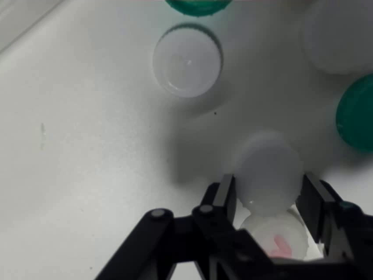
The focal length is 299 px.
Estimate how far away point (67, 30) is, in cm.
13.3
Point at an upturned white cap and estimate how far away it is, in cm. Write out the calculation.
Location: (187, 63)
Edges: (157, 42), (218, 77)
Apparent size = √((218 - 157)² + (77 - 42)²) = 70 px
Actual size ≈ 3.2 cm
Distance from the camera = focal length · actual size / apparent size = 299 · 3.2 / 70 = 13.7 cm
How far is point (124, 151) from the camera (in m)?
0.153
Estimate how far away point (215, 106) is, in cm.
15.0
